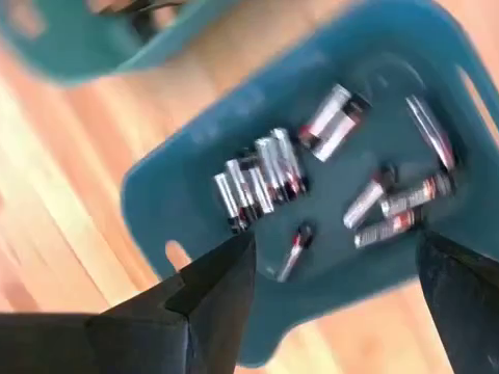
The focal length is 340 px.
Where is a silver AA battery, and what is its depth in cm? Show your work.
Position in the image: (436, 187)
Endpoints: (381, 207), (451, 181)
Span in the image = sqrt((451 - 381)^2 + (207 - 181)^2) = 75 px
Actual span ≈ 4.8 cm
Depth = focal length * actual span / span in the image = 340 * 4.8 / 75 = 21.8 cm
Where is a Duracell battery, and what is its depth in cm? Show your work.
Position in the image: (296, 187)
Endpoints: (281, 128), (298, 194)
Span in the image = sqrt((298 - 281)^2 + (194 - 128)^2) = 68 px
Actual span ≈ 4.8 cm
Depth = focal length * actual span / span in the image = 340 * 4.8 / 68 = 24.0 cm
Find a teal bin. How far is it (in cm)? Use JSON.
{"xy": [394, 50], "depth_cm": 20.4}
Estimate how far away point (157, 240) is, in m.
0.209
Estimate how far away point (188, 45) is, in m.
0.246
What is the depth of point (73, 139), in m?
0.295
